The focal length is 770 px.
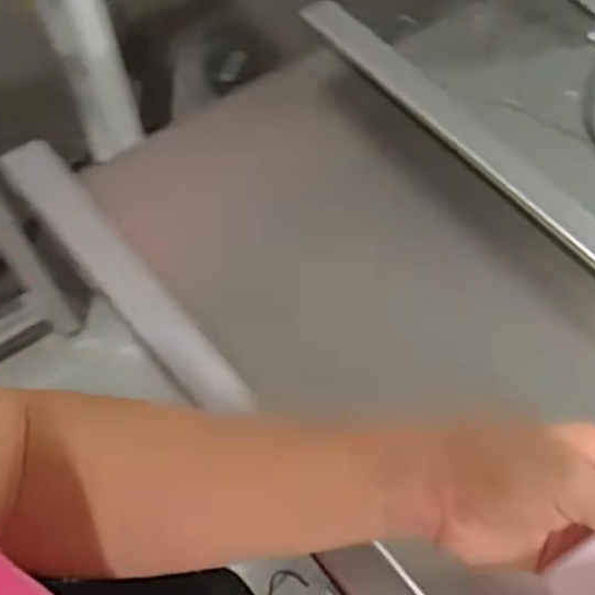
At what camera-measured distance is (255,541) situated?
372 mm

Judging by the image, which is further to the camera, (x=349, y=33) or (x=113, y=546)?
(x=349, y=33)

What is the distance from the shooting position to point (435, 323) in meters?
0.778

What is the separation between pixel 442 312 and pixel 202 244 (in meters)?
0.257

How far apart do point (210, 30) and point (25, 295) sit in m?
0.654

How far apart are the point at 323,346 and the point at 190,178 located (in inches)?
8.63

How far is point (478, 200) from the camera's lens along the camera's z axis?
2.369ft

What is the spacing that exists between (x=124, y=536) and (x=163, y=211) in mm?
483

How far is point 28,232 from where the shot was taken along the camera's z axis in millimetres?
1332

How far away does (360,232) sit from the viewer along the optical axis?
0.783 meters

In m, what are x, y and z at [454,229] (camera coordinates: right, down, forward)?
(0.155, -0.067, 0.743)

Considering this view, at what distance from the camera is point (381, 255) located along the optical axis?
780 millimetres

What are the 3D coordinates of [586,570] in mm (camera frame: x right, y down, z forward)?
(127, 121, 328)

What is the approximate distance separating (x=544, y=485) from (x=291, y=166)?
1.692ft

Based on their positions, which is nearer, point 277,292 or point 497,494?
point 497,494

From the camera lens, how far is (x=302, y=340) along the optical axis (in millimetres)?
832

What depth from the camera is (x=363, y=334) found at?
0.810 metres

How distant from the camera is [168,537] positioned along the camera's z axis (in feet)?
1.231

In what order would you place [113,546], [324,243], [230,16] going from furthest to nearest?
1. [230,16]
2. [324,243]
3. [113,546]

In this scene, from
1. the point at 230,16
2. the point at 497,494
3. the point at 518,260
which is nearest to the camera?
the point at 497,494

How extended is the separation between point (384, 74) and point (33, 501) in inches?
18.24

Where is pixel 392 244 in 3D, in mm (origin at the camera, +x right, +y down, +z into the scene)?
(96, -54, 771)

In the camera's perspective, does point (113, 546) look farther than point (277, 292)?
No
